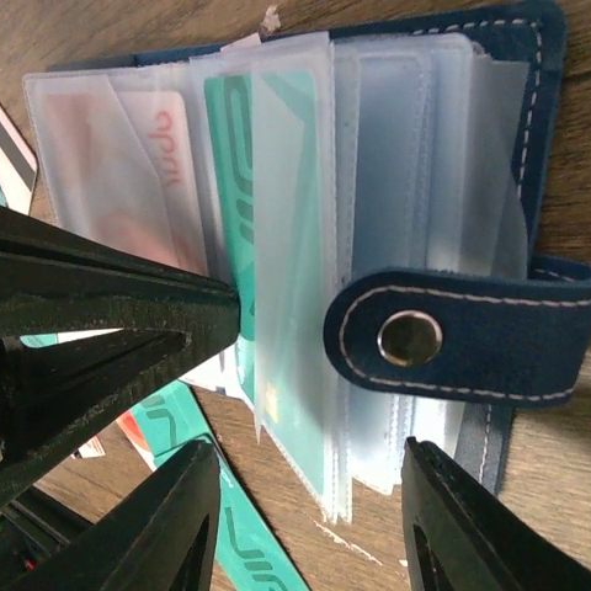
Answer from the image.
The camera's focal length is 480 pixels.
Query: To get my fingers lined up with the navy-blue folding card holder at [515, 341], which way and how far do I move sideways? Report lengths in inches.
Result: 1.2 inches right
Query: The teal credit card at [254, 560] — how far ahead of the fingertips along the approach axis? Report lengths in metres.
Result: 0.058 metres
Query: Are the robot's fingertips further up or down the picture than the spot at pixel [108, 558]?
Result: up
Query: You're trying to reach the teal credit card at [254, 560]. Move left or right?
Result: left
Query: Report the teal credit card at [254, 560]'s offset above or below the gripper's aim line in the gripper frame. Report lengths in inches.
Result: 4.3 inches down
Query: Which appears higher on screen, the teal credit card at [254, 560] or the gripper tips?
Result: the gripper tips
